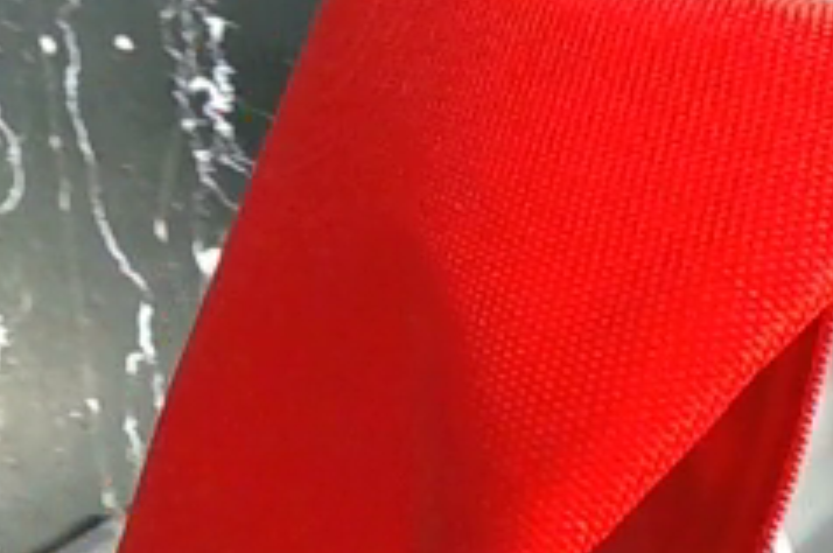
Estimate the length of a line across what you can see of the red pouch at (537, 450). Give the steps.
True size ≈ 8.7 cm
Opposite edges: (200, 317), (766, 540)
Size in the image = sqrt((766 - 200)^2 + (540 - 317)^2) = 608 px
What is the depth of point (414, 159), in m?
0.163
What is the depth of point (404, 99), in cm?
17.0
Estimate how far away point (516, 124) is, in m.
0.154
